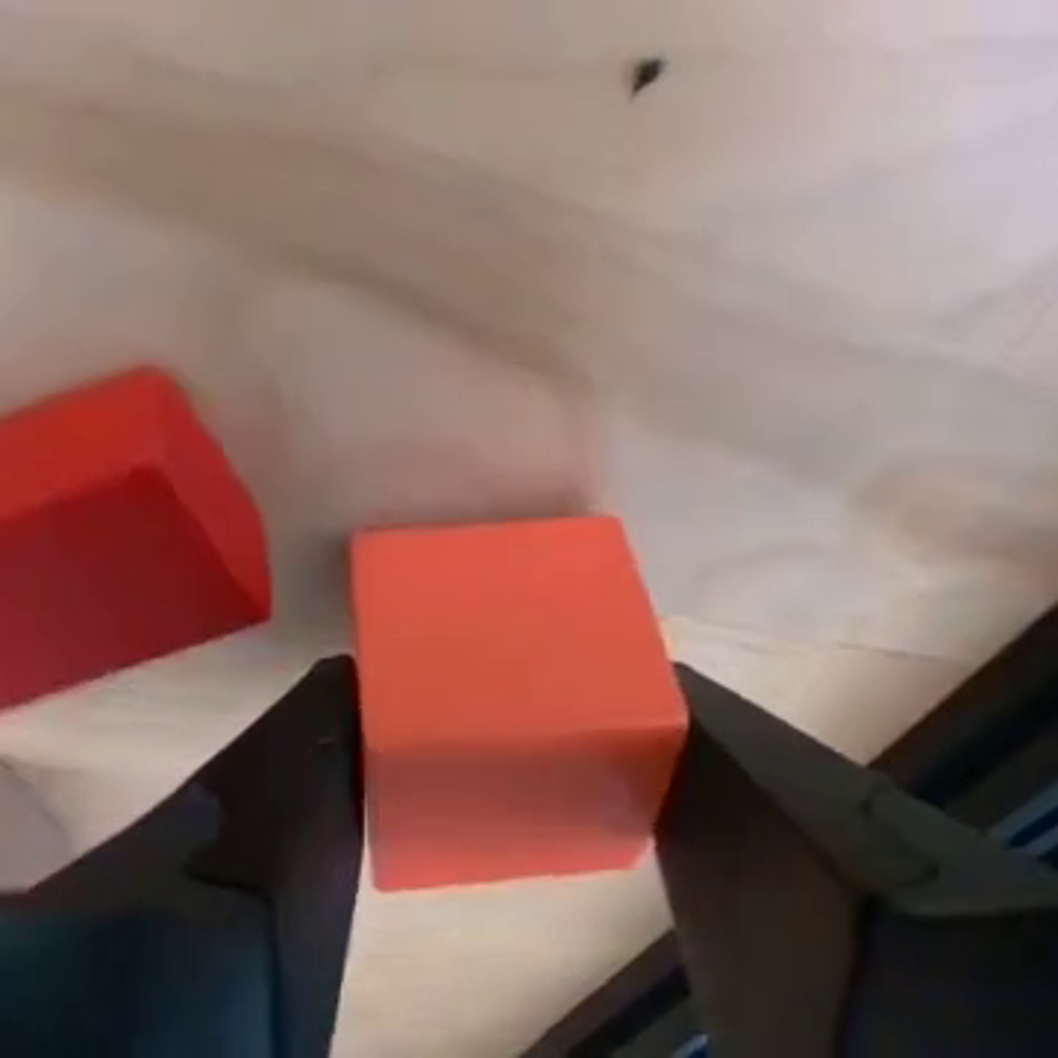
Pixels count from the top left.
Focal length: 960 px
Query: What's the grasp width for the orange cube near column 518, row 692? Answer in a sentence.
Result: Measured across, the orange cube near column 518, row 692 comes to 2.9 cm.
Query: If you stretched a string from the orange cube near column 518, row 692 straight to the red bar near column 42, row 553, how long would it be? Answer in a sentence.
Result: Measured in 3D, the distance from the orange cube near column 518, row 692 to the red bar near column 42, row 553 is 4.5 cm.
